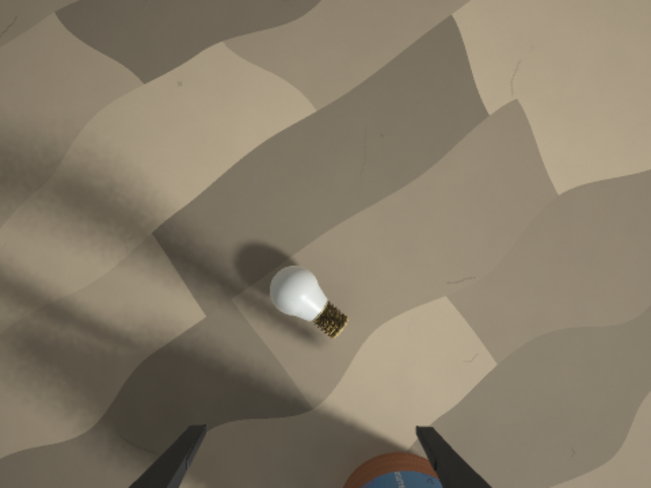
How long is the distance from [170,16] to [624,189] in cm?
24.7

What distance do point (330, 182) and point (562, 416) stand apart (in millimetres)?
174

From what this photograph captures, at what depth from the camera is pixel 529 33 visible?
18.9 cm

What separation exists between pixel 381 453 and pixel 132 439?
13.5 centimetres

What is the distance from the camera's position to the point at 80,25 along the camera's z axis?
0.593ft

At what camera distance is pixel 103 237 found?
0.187 m

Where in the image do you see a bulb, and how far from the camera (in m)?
(305, 300), 0.170 m

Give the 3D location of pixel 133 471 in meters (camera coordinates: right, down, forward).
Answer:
(-0.105, 0.124, 0.195)

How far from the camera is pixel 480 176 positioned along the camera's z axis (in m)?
0.193

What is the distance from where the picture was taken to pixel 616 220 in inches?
7.74

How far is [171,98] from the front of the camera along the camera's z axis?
185mm

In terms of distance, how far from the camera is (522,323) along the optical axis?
198 millimetres

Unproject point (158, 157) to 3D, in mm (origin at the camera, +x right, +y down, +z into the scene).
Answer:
(-87, -45, 186)

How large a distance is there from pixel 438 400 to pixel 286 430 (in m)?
0.083

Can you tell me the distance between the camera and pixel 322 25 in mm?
185
